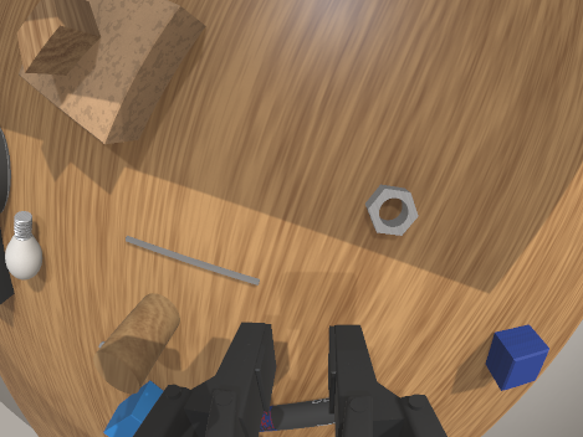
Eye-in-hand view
how much sideways and how much vertical for the gripper to target the block near (x=516, y=356)
11.7 centimeters right / 3.5 centimeters down
Identify whether the nut near (x=398, y=221) is left or right of the gripper in the image.
Right
If I wanted my jaws lined up with the battery near (x=297, y=416), how far would I slide sideways?
1.0 centimeters left
Find the offset of the driver bit near (x=193, y=261) from the fingertip point, expressed in the gripper frame.
5.6 centimeters left / 1.7 centimeters up / 4.0 centimeters forward
quick check: the box near (x=121, y=57) left or right of the tool tip
Left
With depth held fixed, what translation aligns the gripper with the bulb near (x=24, y=248)?
18.1 centimeters left / 3.3 centimeters up
In this wrist-cam shot, is the cylinder near (x=137, y=343) on the left or the right side of the fingers?
Left
